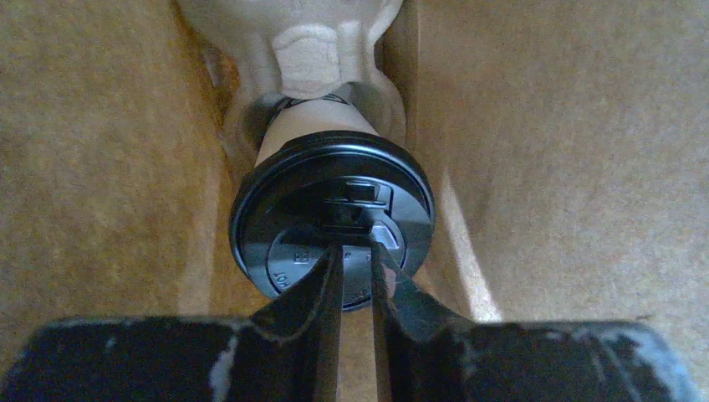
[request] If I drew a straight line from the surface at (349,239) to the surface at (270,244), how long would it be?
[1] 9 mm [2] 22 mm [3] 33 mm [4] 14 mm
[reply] 3
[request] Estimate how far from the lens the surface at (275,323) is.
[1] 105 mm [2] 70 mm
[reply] 2
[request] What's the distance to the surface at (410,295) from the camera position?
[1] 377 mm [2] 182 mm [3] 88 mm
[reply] 3
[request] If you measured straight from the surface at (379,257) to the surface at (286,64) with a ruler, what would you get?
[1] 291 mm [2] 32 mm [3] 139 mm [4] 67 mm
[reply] 3
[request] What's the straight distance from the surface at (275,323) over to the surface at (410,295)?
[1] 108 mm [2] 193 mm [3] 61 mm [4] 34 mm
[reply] 4
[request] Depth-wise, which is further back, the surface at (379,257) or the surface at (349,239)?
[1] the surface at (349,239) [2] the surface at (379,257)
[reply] 1
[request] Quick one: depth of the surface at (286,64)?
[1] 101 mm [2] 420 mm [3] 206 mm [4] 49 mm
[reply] 3
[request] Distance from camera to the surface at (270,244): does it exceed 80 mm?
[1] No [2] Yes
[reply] 2
